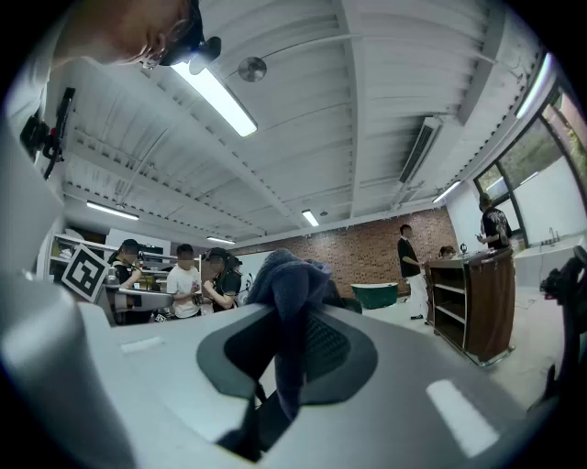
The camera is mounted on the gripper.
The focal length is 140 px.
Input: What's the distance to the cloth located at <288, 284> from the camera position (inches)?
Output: around 3.5 in
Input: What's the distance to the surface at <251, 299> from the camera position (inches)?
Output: around 3.7 in
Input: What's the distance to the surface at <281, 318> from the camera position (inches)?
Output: around 3.5 in
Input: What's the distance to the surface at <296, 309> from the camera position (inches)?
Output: around 3.5 in
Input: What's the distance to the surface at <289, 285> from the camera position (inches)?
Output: around 3.5 in
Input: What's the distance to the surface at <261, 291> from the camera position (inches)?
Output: around 3.7 in
